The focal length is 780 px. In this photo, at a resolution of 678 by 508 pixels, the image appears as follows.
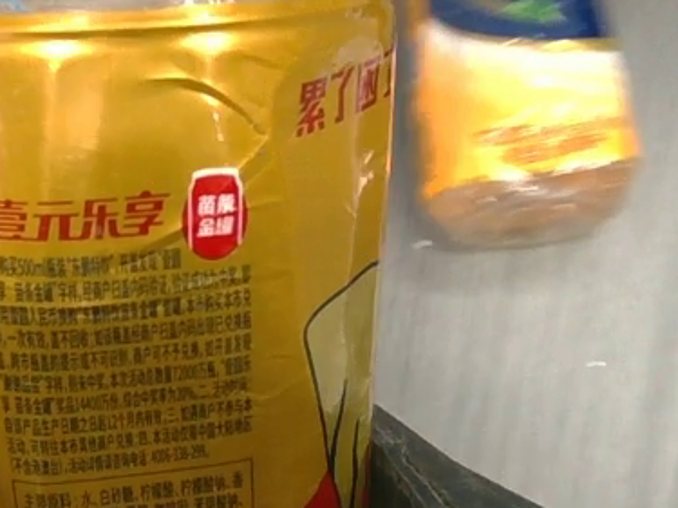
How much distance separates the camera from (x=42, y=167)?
3.15 inches

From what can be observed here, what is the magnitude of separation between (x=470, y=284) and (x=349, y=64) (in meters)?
0.23

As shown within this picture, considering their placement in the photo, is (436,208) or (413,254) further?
(413,254)

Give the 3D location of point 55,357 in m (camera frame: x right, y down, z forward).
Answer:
(-0.033, 0.012, 0.086)

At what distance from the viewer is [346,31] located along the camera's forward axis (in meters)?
0.09

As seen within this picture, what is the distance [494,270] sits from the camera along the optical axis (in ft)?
1.04

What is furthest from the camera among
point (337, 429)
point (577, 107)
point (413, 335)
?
point (413, 335)

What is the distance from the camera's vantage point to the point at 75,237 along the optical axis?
0.08 m

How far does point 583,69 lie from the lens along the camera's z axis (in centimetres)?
27.0

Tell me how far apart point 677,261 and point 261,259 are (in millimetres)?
253

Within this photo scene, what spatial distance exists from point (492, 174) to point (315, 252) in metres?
0.18

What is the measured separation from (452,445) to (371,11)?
237 millimetres

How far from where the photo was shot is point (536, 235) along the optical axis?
0.30 metres

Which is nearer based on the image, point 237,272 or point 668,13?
point 237,272

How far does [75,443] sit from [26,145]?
0.117ft

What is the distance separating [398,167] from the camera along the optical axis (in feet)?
1.09

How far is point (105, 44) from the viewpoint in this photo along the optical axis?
7.8cm

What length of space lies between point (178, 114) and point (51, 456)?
1.70 inches

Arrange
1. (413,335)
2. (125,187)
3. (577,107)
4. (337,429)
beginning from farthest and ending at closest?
(413,335) > (577,107) > (337,429) > (125,187)

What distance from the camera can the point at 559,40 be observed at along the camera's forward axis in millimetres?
273

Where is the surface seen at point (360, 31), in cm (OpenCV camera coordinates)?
(0.2, -2.5, 9.3)

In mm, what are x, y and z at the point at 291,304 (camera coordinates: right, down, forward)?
(-6, 6, 94)

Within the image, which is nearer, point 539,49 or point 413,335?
point 539,49
